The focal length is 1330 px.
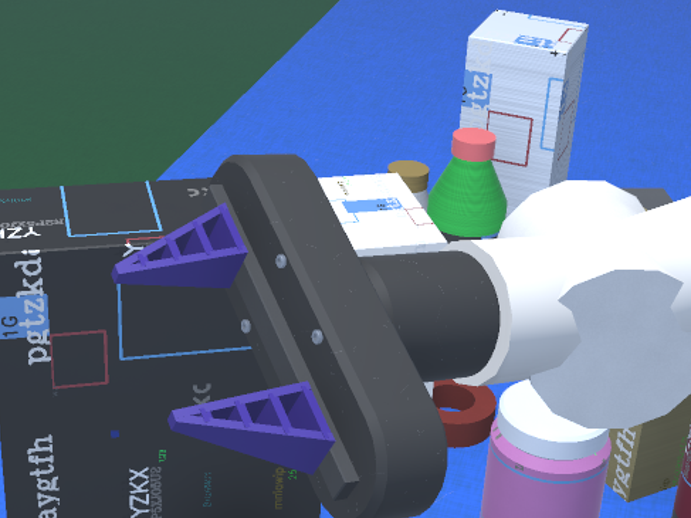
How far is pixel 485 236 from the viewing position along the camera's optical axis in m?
0.935

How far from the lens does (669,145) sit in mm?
1349

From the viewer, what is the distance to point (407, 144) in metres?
1.318

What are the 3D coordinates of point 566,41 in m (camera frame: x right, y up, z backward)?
(0.155, 0.152, -0.936)

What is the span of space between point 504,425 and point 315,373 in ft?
0.841

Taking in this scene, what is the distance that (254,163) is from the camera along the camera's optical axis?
495 millimetres

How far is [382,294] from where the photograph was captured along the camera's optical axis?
1.566ft

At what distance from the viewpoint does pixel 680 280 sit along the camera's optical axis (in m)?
0.513

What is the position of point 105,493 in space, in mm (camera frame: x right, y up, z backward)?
(-125, -122, -691)

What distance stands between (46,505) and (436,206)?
14.56 inches

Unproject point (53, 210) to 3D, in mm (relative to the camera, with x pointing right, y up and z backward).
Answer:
(-144, 24, -654)

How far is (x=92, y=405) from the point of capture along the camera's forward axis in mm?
664

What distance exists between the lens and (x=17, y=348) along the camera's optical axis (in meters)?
0.638

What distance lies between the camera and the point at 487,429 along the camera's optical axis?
2.885 ft

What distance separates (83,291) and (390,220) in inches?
8.20
